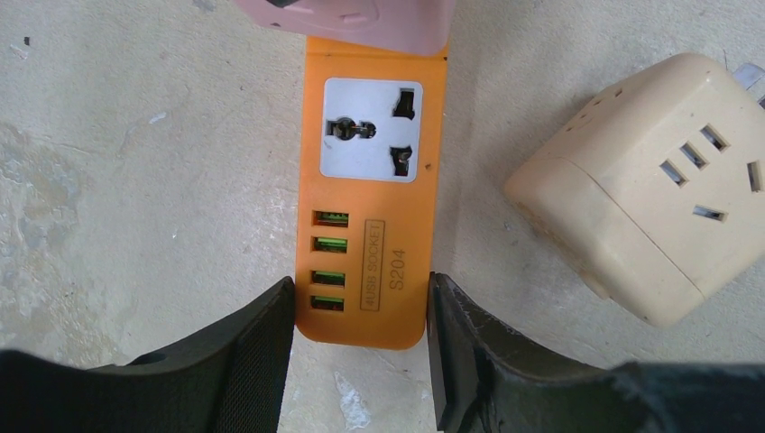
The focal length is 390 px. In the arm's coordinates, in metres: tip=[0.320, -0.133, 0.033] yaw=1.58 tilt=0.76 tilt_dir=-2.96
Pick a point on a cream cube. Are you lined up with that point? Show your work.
Cream cube: at (649, 189)
Spot straight below the gripper: (367, 283)
Offset right in the picture ≈ 0.081 m
Offset up in the picture ≈ 0.037 m
Picture right, in the arm's axes = (cos(yaw), sin(yaw)) = (cos(1.58), sin(1.58)) = (-0.009, 1.000)
Picture up, in the arm's axes = (-sin(yaw), cos(yaw)) = (-1.000, -0.009)
Move = offset right × picture right + offset up × picture up = 0.081 × (-0.009, 1.000) + 0.037 × (-1.000, -0.009) = (-0.038, 0.081) m
Goal = tip + move = (0.320, -0.133) + (-0.038, 0.081) = (0.282, -0.052) m
Length of the move = √((-0.038)² + 0.081²) = 0.089 m
Lined up (within 0.02 m)? 0.089 ≥ 0.02, so no
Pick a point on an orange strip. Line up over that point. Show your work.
Orange strip: at (374, 153)
Spot straight below the gripper: (367, 283)
Offset right in the picture ≈ 0.004 m
Offset up in the picture ≈ 0.048 m
Picture right, in the arm's axes = (cos(yaw), sin(yaw)) = (cos(1.58), sin(1.58)) = (-0.009, 1.000)
Picture up, in the arm's axes = (-sin(yaw), cos(yaw)) = (-1.000, -0.009)
Move = offset right × picture right + offset up × picture up = 0.004 × (-0.009, 1.000) + 0.048 × (-1.000, -0.009) = (-0.048, 0.004) m
Goal = tip + move = (0.320, -0.133) + (-0.048, 0.004) = (0.272, -0.129) m
Length of the move = √((-0.048)² + 0.004²) = 0.048 m
Lined up before moving (within 0.02 m)? 0.048 ≥ 0.02, so no
